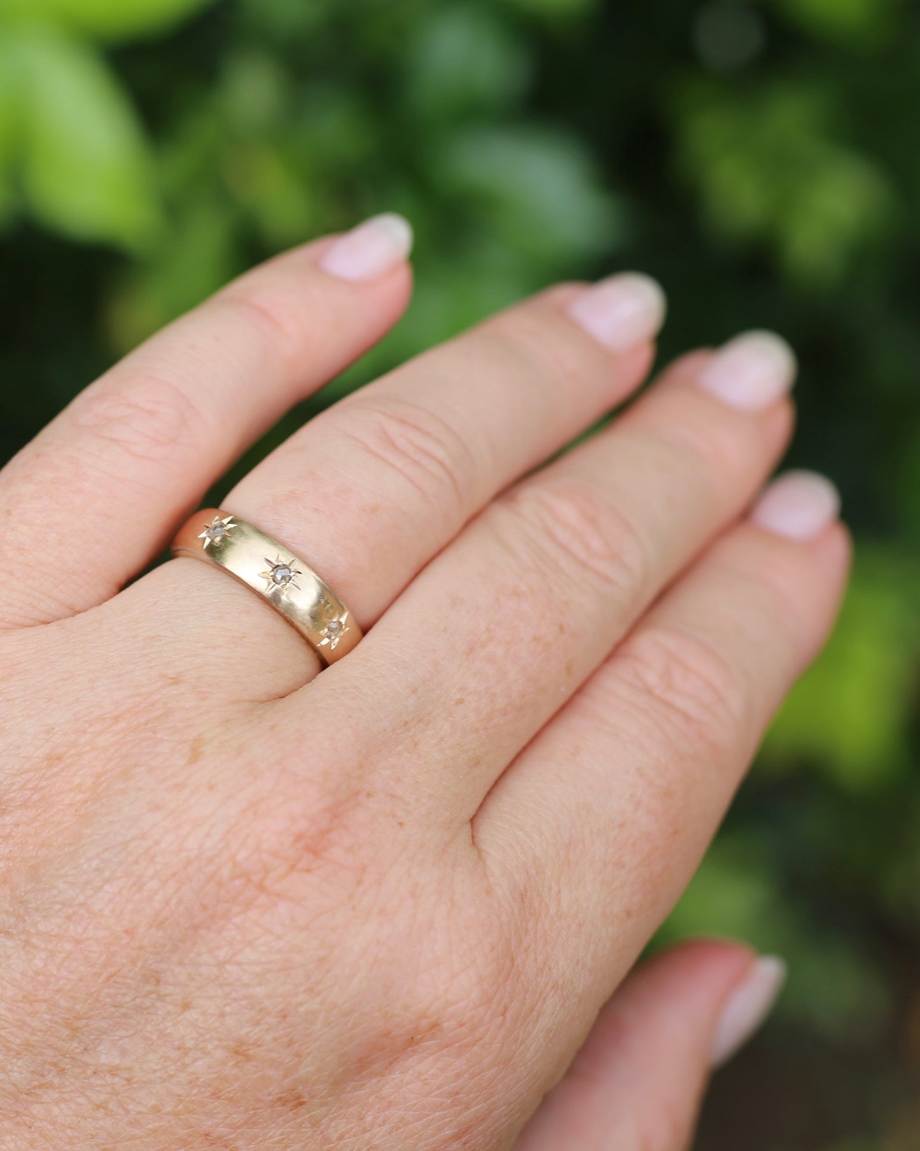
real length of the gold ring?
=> 2.0 centimetres.
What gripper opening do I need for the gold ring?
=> 0.5 centimetres.
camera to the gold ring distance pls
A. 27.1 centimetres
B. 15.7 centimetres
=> B
